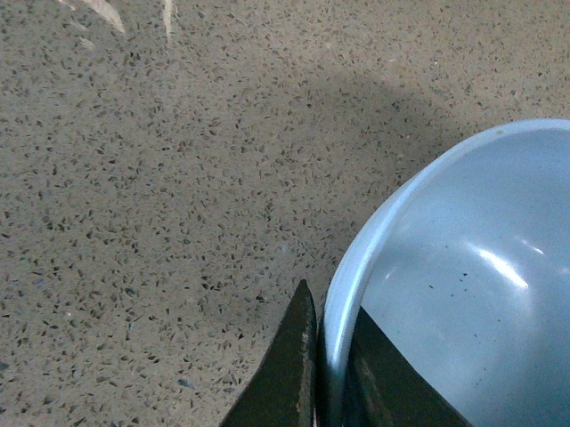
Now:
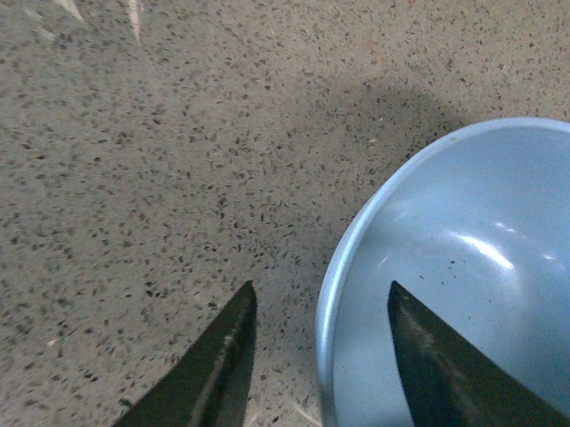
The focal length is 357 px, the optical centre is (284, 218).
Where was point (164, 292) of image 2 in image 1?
[217, 285]
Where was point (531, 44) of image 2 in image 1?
[539, 74]
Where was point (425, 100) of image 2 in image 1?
[446, 120]
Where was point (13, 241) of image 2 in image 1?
[88, 235]
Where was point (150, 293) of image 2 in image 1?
[205, 286]
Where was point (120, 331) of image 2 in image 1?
[179, 319]
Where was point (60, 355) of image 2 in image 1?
[127, 338]
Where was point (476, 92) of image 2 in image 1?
[490, 115]
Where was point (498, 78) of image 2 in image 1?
[510, 103]
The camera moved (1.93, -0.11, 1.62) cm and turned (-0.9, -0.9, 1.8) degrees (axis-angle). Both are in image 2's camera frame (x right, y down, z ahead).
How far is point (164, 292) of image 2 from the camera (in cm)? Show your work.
Same point in image 1: (217, 285)
Lens distortion: small
Without the rotation = (217, 285) rotated by (0.9, 0.9, -1.8) degrees = (225, 281)
Shift in x = 225 - 164 = 61 px
Pixels from centre = 225 - 284 = -59 px
Depth = (focal length * move right - pixels from centre * move ahead) / shift = (357 * 1.93 - (-59) * 1.62) / 61 = (689.01 - (-95.58)) / 61 = 784.59 / 61 = 12.9 cm
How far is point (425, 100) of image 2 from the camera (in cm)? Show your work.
Same point in image 1: (446, 120)
Lens distortion: small
Without the rotation = (446, 120) rotated by (0.9, 0.9, -1.8) degrees = (450, 108)
Shift in x = 450 - 425 = 25 px
Pixels from centre = 450 - 284 = 166 px
Depth = (focal length * move right - pixels from centre * move ahead) / shift = (357 * 1.93 - 166 * 1.62) / 25 = (689.01 - 268.92) / 25 = 420.09 / 25 = 16.8 cm
